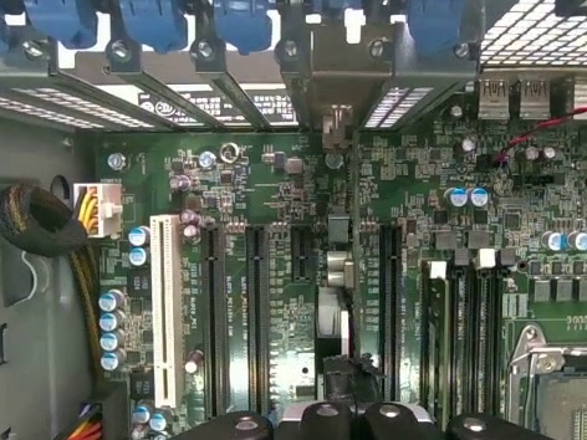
Input: From where this photo was taken, how far away is the surface at (221,256)?
Output: Roughly 9.0 inches.
Input: How far away does the surface at (199,347) sit from the point where this was shot?
Output: Roughly 9.1 inches.
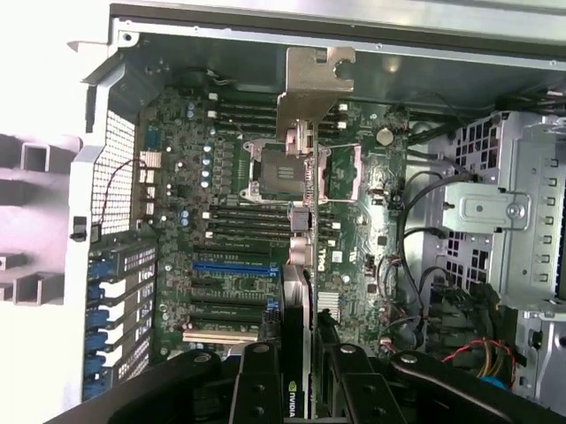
Input: From where this photo was taken, how far away is the surface at (177,398)?
Output: Roughly 3.4 inches.
Input: How far away does the surface at (527,384) sit from the point where this was shot?
Output: Roughly 13.2 inches.
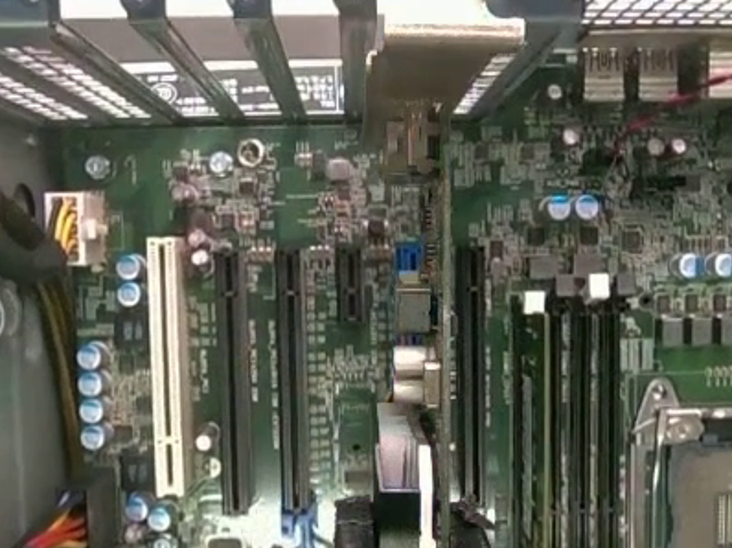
Input: From where this photo was taken, how far away is the surface at (712,217)?
Output: Roughly 9.9 inches.
Input: How far away does the surface at (300,385) sit from the point where this was shot?
Output: Roughly 9.8 inches.
